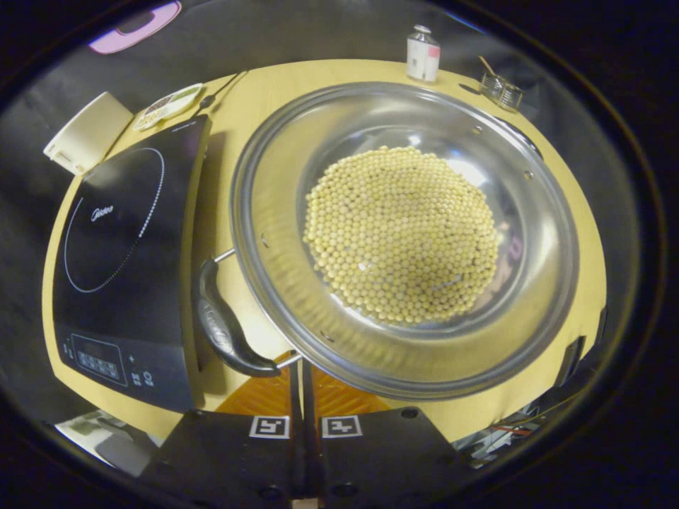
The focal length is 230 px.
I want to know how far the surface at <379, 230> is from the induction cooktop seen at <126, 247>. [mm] 230 millimeters
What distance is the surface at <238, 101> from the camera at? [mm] 274 millimeters
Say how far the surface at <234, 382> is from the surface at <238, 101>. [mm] 456 millimeters
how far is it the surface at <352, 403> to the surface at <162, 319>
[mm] 146 millimeters
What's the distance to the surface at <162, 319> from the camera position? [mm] 124 millimeters
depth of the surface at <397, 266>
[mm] 186 millimeters
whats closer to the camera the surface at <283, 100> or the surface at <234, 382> The surface at <234, 382>
